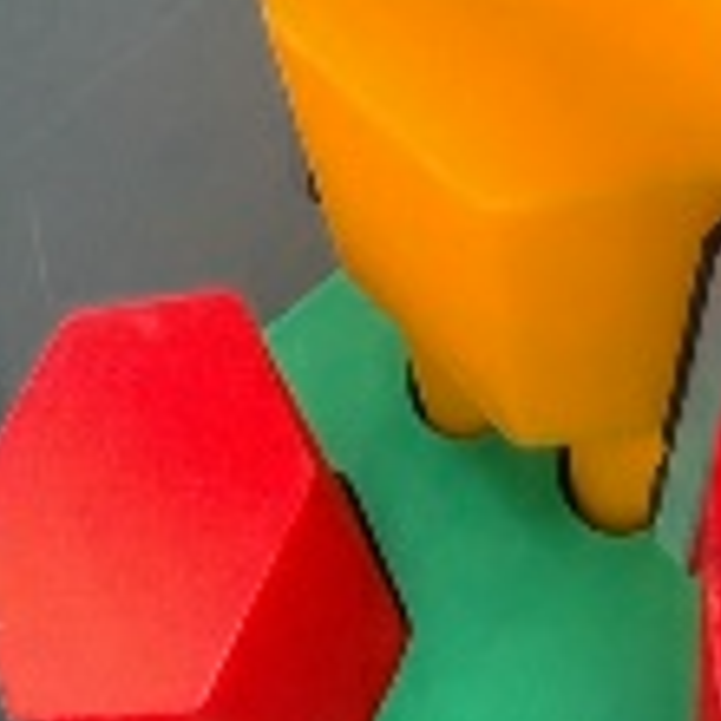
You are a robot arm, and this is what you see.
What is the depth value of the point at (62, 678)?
13.4 centimeters
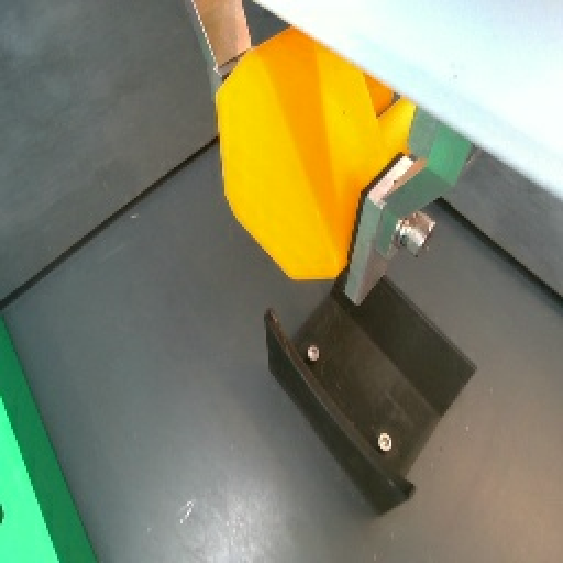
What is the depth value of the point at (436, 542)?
24.0 centimeters
